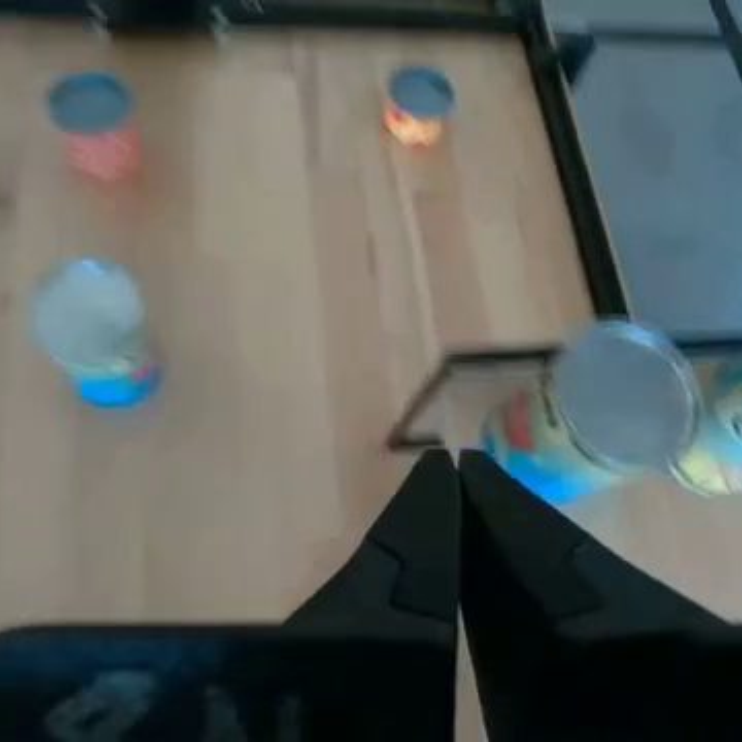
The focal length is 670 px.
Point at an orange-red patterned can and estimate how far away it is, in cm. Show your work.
Position in the image: (87, 95)
Opposite edges: (84, 72), (106, 179)
Size in pixels = √((106 - 84)² + (179 - 72)²) = 109 px
Actual size ≈ 8.2 cm
Distance from the camera = focal length · actual size / size in pixels = 670 · 8.2 / 109 = 50.4 cm
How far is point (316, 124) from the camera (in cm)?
61.7
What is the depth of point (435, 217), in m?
0.602
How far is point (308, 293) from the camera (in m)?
0.552
